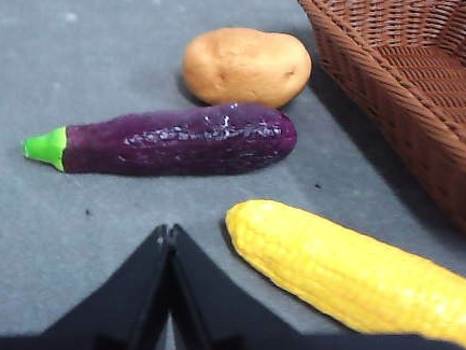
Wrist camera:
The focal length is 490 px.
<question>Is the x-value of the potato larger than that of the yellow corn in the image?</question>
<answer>No</answer>
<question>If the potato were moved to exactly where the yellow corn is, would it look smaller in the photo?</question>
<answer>No</answer>
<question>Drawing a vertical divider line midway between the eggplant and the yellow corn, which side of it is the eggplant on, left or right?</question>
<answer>Left</answer>
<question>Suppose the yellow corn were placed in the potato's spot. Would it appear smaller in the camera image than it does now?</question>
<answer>Yes</answer>
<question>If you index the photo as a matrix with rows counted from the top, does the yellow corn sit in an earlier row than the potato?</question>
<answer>No</answer>
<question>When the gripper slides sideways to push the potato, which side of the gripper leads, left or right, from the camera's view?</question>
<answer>Right</answer>
